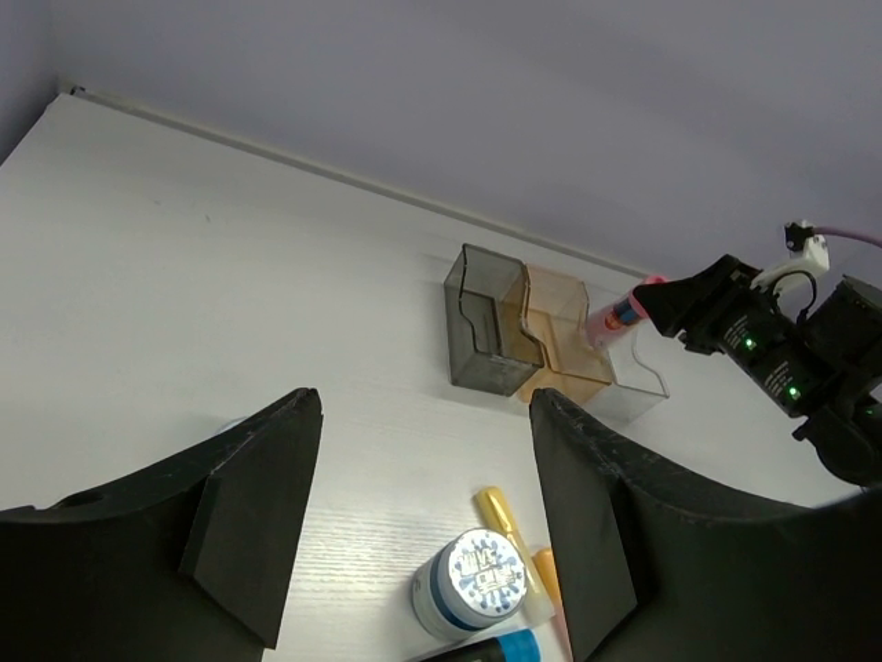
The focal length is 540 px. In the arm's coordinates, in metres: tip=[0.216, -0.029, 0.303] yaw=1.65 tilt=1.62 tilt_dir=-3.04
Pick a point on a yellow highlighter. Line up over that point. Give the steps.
Yellow highlighter: pixel (491, 502)
Spot straight below the gripper: (258, 642)
Gap right in the picture: about 0.174 m
Gap up in the picture: about 0.126 m
Picture right, in the arm's axes = (cos(yaw), sin(yaw)) = (cos(1.65), sin(1.65)) = (-0.079, 0.997)
Picture up, in the arm's axes = (-sin(yaw), cos(yaw)) = (-0.997, -0.079)
Move = gap right * picture right + gap up * picture up = 0.174 * (-0.079, 0.997) + 0.126 * (-0.997, -0.079) = (-0.139, 0.164) m
Target = tip + move = (0.216, -0.029) + (-0.139, 0.164) = (0.077, 0.135) m
Distance to move = sqrt((-0.139)^2 + 0.164^2) = 0.215 m
Lined up to begin with (within 0.02 m)? 0.215 >= 0.02, so no
